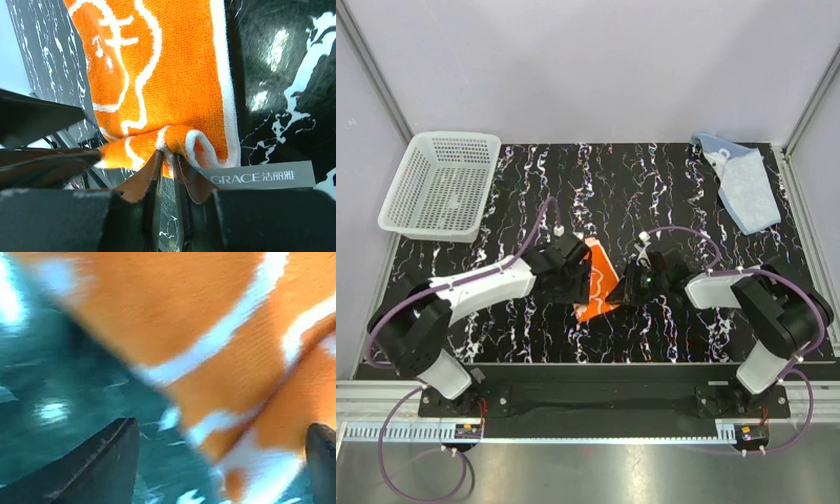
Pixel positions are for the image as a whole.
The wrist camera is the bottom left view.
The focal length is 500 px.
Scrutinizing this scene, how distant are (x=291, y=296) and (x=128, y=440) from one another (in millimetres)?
63

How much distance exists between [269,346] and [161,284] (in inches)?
1.50

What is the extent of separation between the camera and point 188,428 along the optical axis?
167 mm

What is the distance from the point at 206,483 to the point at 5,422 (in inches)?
3.15

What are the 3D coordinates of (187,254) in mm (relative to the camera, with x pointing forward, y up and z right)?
(138, 34, 6)

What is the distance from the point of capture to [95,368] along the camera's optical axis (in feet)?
0.570

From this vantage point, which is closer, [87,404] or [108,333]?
[108,333]

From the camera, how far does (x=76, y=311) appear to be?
146 mm

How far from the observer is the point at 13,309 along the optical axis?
0.161m

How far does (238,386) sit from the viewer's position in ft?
0.514

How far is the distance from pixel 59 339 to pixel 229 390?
0.188ft

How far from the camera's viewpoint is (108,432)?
0.132 m

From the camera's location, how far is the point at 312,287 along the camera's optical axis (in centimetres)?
14.4

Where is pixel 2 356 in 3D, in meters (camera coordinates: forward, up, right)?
(0.168, 0.007, -0.053)

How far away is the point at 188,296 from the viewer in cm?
14.2

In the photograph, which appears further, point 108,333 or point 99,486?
point 108,333

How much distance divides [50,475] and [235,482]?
0.083 m

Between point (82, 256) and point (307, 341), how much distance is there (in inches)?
2.79

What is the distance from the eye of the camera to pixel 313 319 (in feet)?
0.489

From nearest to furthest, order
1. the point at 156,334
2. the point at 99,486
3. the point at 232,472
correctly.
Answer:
1. the point at 99,486
2. the point at 156,334
3. the point at 232,472

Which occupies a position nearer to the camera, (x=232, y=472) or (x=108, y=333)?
(x=108, y=333)

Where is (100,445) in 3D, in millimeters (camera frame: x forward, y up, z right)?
(120, -16, -15)

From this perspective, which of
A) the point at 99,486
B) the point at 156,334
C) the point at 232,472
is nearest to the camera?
the point at 99,486
